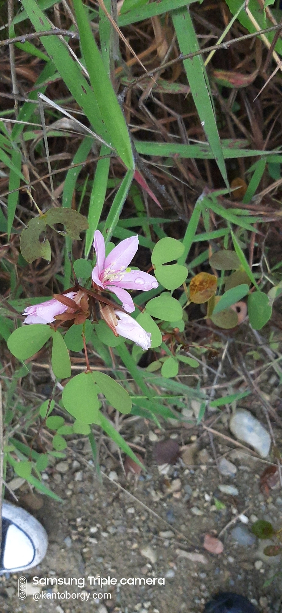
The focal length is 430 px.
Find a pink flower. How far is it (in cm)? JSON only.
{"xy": [119, 270], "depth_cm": 31.5}
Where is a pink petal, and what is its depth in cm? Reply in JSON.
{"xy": [136, 281], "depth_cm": 31.6}
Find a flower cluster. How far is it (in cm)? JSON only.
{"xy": [103, 281], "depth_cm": 31.7}
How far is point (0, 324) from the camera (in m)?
0.449
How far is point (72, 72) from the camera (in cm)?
35.3
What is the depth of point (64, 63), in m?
0.350
